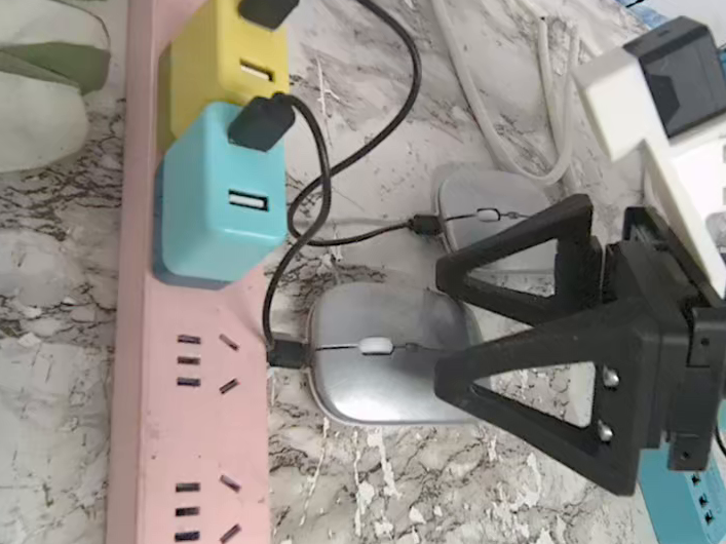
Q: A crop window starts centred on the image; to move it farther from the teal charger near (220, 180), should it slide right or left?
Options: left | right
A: right
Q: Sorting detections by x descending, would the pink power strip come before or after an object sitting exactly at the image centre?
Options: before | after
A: after
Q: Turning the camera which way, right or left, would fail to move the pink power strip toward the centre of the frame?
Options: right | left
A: right
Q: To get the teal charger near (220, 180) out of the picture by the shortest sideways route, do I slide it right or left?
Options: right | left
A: left
